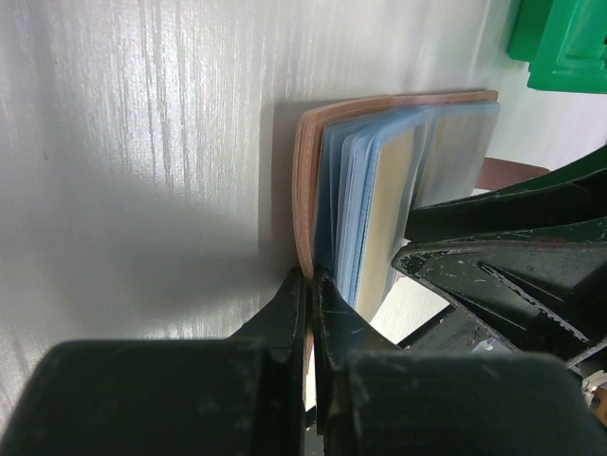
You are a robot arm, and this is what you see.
The spot at (542,344) has a depth from the camera of 157 millimetres.
Between the spot at (137,77) and the spot at (475,246), the one more in the foreground is the spot at (137,77).
Between the spot at (298,36) and the spot at (137,77), the distance is 48 millimetres.
Along the camera's viewing axis, the spot at (298,36) is 106 millimetres out.
The spot at (151,275) lies at roughly 103 millimetres from the camera.
Between the spot at (151,275) and the spot at (174,286), the distance is 9 millimetres.
The depth of the spot at (321,310) is 97 millimetres.
The spot at (174,286) is at a depth of 110 millimetres.
